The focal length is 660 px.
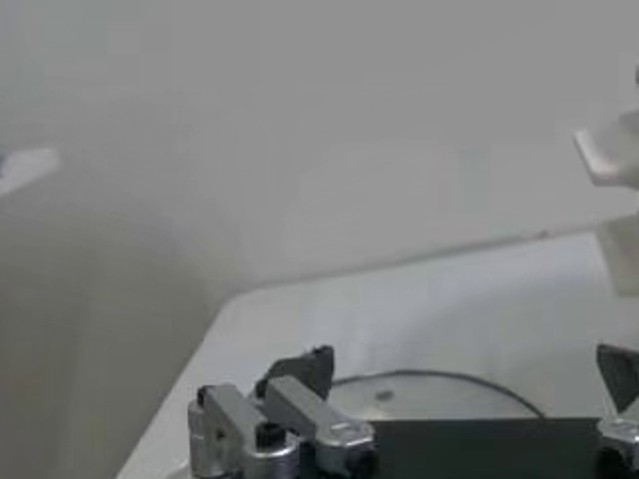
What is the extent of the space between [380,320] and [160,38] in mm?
353

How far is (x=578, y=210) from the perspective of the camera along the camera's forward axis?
0.67m

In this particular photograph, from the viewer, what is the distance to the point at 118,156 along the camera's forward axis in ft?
2.41

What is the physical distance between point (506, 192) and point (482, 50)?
15.2 cm

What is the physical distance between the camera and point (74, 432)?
0.89m

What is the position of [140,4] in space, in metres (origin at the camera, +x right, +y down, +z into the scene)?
(-0.172, -0.230, 0.667)

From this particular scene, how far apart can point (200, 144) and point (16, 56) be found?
0.20 m

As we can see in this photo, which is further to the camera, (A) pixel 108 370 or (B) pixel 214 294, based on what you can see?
(A) pixel 108 370

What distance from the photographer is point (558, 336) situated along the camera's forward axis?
514 millimetres

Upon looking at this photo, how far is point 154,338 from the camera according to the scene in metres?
0.82

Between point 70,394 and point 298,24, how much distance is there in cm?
52.9

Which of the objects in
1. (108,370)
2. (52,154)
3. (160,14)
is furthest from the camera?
(108,370)

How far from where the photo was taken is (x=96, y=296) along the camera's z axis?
80.5cm

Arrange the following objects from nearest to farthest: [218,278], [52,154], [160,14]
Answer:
[52,154] < [160,14] < [218,278]

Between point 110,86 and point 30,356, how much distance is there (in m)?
0.35

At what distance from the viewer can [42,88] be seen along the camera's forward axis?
0.72m

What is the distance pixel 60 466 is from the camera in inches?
35.85

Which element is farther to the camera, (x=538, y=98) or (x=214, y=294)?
(x=214, y=294)

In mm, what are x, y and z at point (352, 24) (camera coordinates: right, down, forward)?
(33, -211, 639)

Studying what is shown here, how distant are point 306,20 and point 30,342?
503 millimetres

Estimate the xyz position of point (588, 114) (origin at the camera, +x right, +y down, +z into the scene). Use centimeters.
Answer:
(27.4, -12.7, 63.2)

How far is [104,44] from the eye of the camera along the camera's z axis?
27.14 inches

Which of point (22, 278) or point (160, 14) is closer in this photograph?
point (160, 14)
